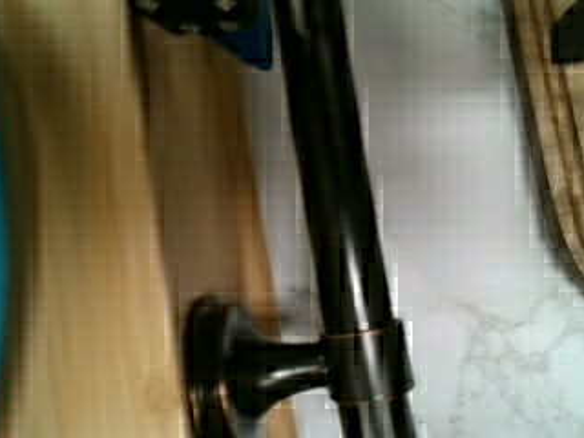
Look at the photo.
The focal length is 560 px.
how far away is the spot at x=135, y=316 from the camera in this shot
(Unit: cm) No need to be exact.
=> Approximately 13 centimetres.
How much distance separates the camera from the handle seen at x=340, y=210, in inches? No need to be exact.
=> Approximately 6 inches.
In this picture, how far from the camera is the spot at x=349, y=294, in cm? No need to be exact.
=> Looks like 16 centimetres.
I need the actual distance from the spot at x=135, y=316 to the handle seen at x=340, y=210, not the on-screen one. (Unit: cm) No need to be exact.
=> About 6 centimetres, straight-line.
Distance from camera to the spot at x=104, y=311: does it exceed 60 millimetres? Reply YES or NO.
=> YES
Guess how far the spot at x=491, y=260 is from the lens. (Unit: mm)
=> I'd estimate 243 millimetres.
